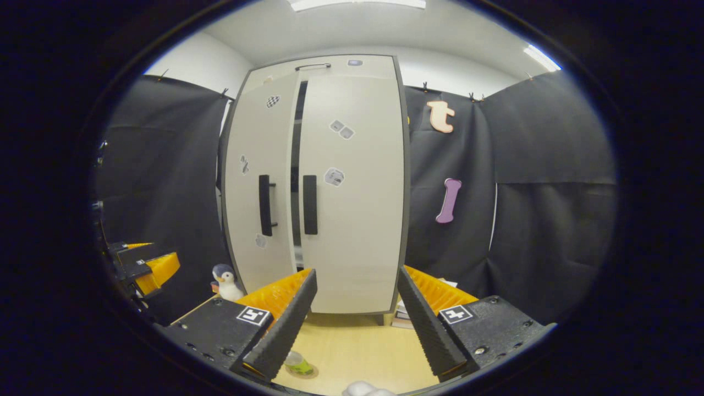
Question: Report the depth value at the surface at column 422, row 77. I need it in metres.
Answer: About 0.878 m.

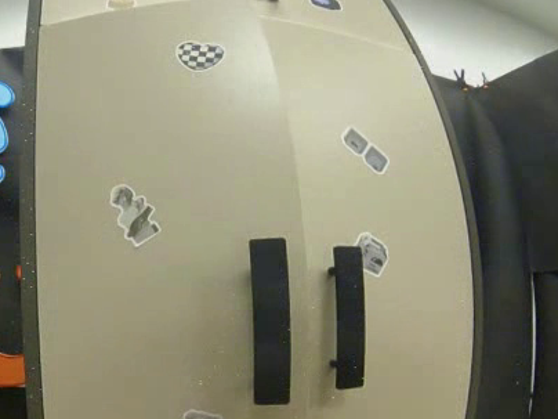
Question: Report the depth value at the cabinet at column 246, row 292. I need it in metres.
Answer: About 0.288 m.

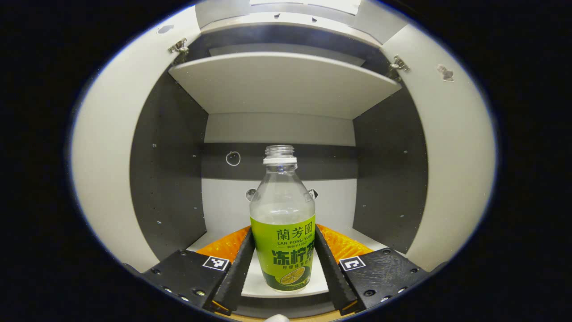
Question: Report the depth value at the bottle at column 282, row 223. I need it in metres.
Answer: About 0.097 m.

